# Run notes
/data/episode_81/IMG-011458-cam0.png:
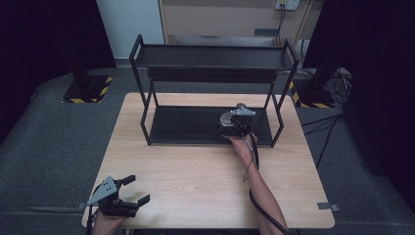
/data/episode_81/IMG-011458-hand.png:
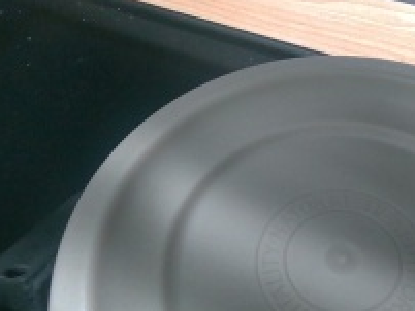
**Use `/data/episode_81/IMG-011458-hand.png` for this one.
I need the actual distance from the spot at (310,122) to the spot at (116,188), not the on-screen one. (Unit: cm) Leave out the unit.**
3.5

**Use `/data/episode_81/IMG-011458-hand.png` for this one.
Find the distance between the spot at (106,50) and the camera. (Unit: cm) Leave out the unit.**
25.6

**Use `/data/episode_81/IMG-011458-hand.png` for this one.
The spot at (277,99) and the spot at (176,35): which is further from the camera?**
spot at (176,35)

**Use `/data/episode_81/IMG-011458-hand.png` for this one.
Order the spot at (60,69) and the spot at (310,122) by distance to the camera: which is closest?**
spot at (310,122)

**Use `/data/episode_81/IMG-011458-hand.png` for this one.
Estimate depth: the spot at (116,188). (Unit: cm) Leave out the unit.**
7.5

